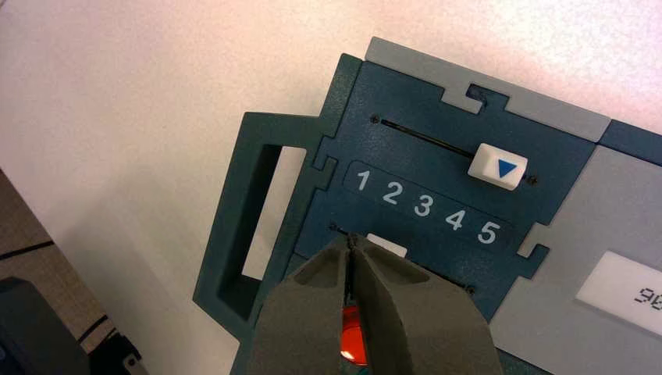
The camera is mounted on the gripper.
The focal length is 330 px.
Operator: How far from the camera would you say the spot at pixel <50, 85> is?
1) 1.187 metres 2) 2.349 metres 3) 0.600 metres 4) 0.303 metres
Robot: 4
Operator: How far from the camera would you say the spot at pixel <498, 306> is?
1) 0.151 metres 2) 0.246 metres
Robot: 1
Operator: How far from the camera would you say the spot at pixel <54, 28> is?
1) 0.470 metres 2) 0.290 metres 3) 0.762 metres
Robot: 2
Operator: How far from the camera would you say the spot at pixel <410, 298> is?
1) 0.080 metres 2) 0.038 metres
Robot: 1
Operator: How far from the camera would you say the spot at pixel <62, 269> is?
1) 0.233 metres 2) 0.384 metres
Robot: 2
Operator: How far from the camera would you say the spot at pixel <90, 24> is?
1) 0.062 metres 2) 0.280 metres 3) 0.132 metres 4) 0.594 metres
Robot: 2
